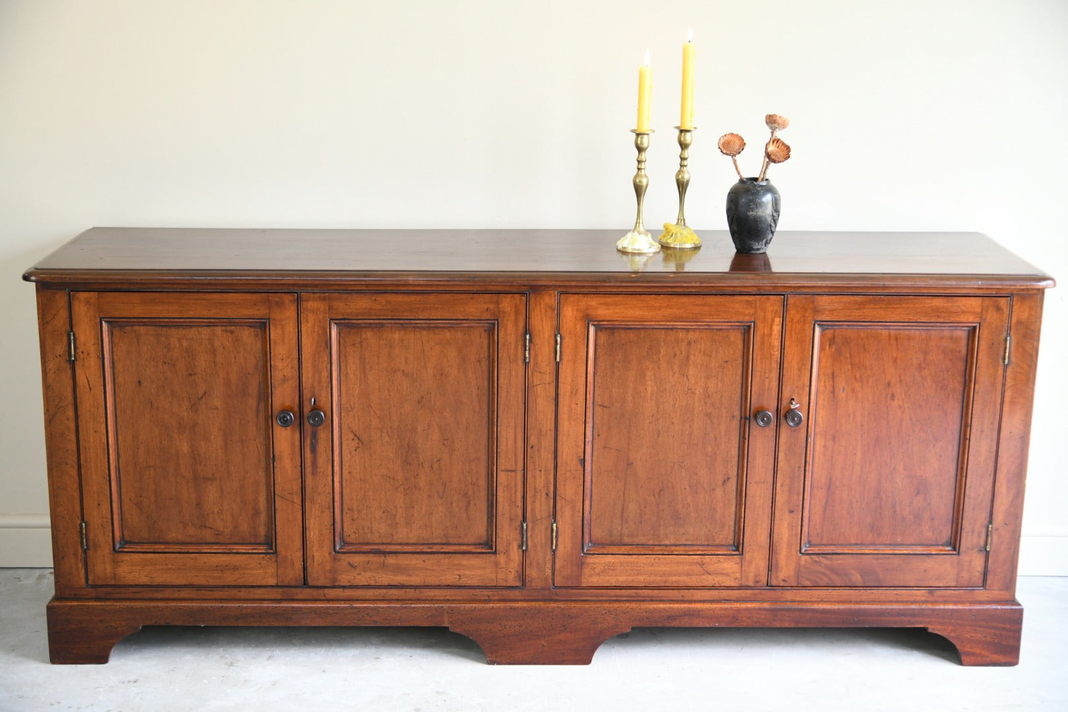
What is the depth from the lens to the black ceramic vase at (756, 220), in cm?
257.0
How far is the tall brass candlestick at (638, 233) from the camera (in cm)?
261.7
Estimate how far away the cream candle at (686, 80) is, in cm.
257.0
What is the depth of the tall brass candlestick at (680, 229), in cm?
267.4
